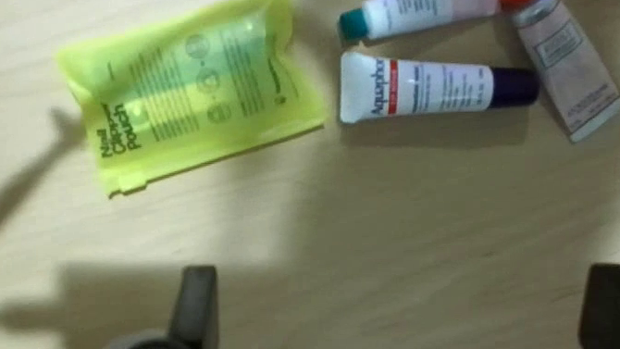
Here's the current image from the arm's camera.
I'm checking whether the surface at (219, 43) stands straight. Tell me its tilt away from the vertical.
73 deg
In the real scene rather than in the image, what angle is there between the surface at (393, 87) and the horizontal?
10 deg
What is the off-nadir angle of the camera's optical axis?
14 deg
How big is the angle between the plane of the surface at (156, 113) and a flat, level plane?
9 deg
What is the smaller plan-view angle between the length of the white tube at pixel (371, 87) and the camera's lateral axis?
0 deg
